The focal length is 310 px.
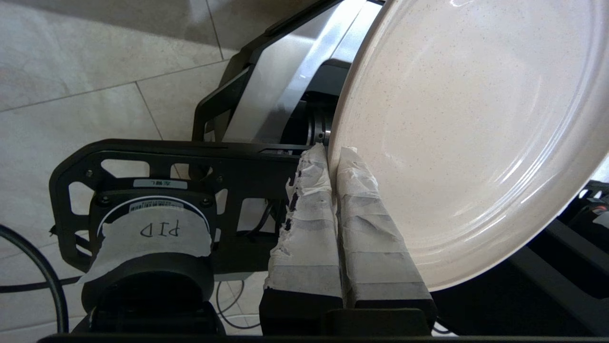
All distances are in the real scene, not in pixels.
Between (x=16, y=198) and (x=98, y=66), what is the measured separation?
0.356 meters

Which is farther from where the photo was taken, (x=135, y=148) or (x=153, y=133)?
(x=153, y=133)

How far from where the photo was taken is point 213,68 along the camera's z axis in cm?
65.0

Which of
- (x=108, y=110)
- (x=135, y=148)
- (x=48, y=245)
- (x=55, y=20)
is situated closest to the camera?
(x=135, y=148)

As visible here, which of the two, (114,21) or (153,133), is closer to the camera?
(114,21)

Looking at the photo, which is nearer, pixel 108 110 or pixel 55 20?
pixel 55 20

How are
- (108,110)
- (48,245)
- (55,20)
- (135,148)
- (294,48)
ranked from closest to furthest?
(135,148), (294,48), (55,20), (108,110), (48,245)

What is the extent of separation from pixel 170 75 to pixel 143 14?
117 mm

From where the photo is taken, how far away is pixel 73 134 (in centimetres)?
63.3

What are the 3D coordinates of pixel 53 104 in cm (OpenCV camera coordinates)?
(-48.8, -13.8, 59.4)

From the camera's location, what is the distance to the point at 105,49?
1.883 ft

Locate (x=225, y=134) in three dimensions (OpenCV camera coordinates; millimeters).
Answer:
(-126, -66, 494)

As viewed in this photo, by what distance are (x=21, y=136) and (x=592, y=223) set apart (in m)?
1.035

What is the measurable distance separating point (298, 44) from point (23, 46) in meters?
0.493

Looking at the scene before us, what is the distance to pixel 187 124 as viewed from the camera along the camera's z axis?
0.703 m

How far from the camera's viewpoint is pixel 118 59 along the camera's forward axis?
58.9cm

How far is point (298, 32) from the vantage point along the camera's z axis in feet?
1.406

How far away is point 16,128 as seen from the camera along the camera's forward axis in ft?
1.956

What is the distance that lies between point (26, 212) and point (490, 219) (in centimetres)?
89.2

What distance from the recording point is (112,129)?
655 millimetres

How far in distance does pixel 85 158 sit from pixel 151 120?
458mm

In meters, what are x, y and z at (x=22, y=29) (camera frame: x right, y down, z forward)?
(-0.481, -0.249, 0.525)

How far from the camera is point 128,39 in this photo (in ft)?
1.893
